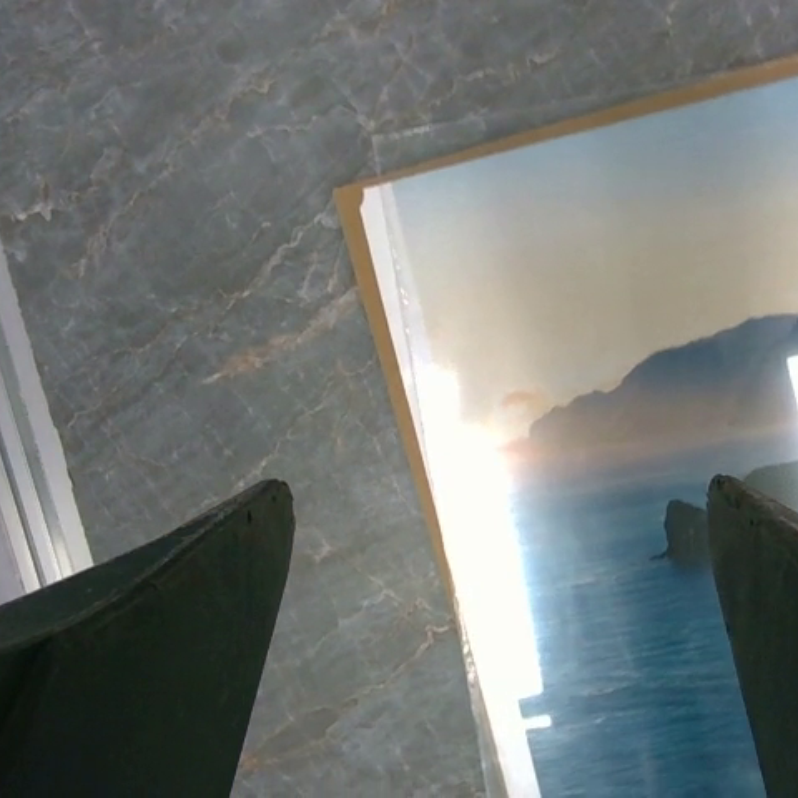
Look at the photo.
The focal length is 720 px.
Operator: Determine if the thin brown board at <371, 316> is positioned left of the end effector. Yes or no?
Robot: Yes.
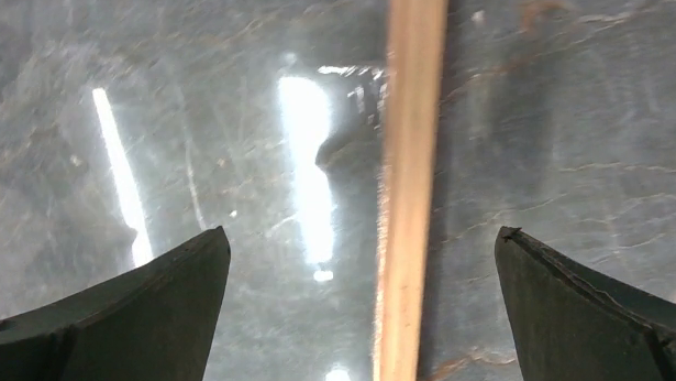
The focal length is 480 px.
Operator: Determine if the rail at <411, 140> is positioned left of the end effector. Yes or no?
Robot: No.
